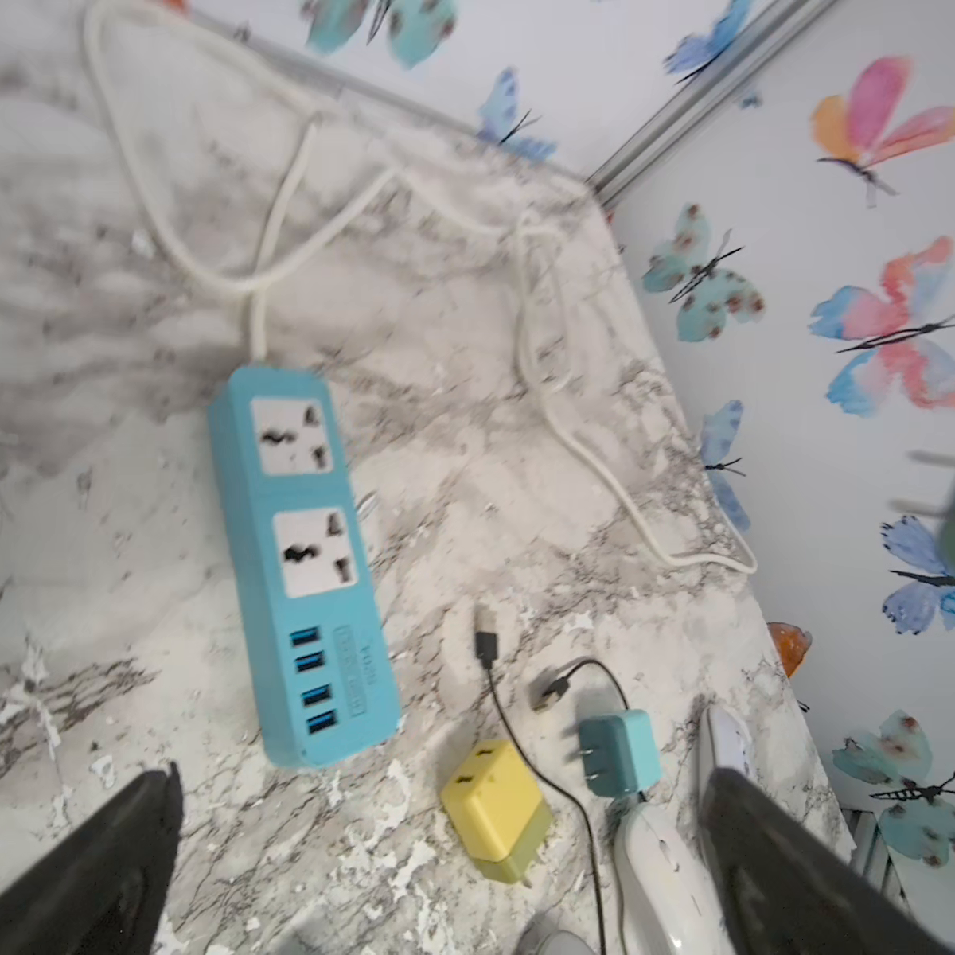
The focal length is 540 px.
Q: If the arm must approach the teal charger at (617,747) from the side without crossing over the blue power strip in the image, should it come from the left or right?
A: right
Q: If you edit the photo so the teal charger and the blue power strip trade places, would the blue power strip then be on the left or right of the teal charger?
A: right
Q: A helper must lay a rope straight from the camera to one object. Which requires the longest rope, the teal charger or the blue power strip?
A: the teal charger
Q: If a sonar at the camera pinged, whose echo would come back first, the teal charger or the blue power strip?
A: the blue power strip
